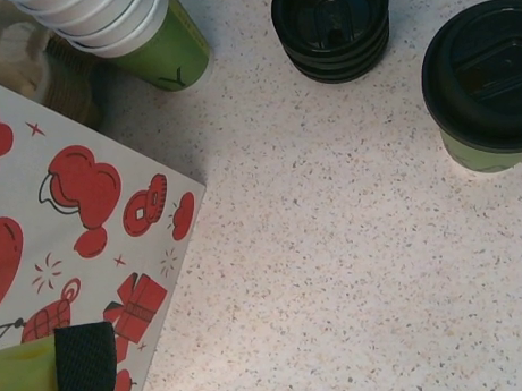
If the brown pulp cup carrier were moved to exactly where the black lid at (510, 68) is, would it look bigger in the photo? yes
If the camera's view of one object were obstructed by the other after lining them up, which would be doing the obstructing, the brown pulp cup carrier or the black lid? the black lid
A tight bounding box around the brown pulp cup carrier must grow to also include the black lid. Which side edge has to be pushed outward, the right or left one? right
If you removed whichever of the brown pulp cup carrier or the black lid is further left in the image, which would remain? the black lid
